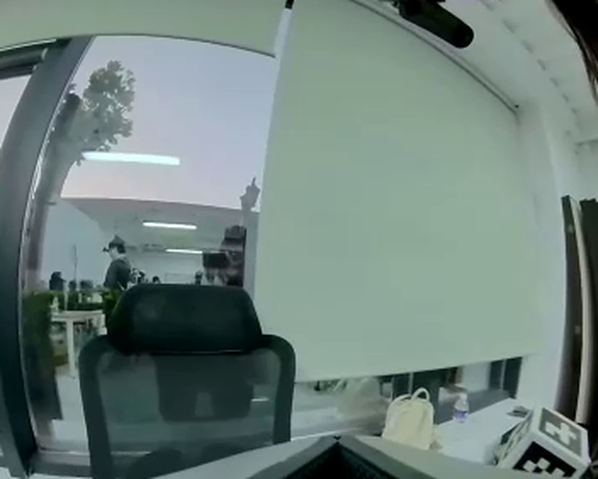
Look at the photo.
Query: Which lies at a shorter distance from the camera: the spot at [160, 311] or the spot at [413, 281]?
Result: The spot at [160, 311].
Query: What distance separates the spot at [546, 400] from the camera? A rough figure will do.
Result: Roughly 100 centimetres.
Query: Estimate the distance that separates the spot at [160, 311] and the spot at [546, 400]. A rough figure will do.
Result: Approximately 218 centimetres.
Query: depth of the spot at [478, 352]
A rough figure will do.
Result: About 99 centimetres.
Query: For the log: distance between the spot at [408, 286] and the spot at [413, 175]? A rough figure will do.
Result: Close to 48 centimetres.
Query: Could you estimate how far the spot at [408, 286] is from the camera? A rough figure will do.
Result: It's 92 centimetres away.
